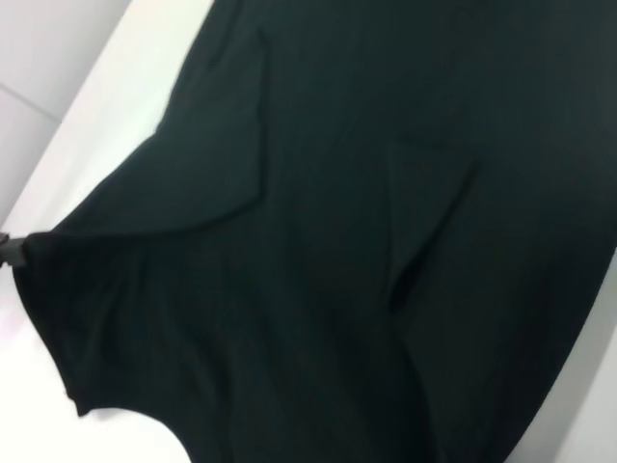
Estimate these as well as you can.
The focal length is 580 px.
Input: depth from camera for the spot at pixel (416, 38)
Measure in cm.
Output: 35.9cm
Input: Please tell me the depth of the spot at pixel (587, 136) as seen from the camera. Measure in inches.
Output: 10.5in
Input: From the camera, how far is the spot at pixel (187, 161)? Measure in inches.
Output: 19.0in
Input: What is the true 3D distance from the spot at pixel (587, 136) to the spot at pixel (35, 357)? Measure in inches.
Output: 19.0in
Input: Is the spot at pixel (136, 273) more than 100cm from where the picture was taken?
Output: no
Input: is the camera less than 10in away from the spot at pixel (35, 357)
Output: no
